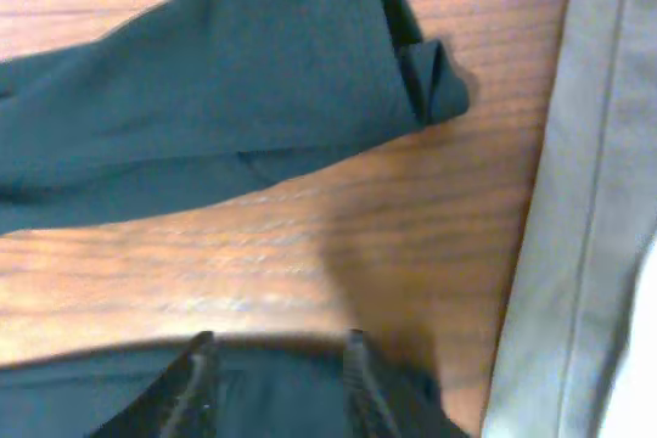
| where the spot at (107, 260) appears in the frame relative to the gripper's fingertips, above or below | above |
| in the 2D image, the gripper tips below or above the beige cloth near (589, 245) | below |
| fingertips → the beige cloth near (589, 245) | 3.8 in |
